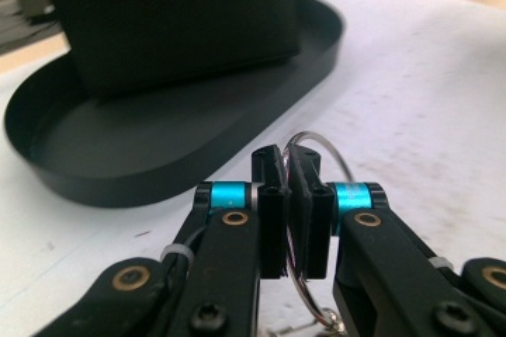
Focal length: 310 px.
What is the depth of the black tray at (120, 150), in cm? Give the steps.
True span ≈ 22.4 cm
Opposite edges: (16, 149), (317, 82)
Span in pixels = sqrt((317 - 16)^2 + (149 - 82)^2) = 308 px
Depth = focal length * true span / span in pixels = 310 * 22.4 / 308 = 22.5 cm
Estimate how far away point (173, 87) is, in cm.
26.1
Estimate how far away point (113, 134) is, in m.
0.23
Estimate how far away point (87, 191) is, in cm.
17.0
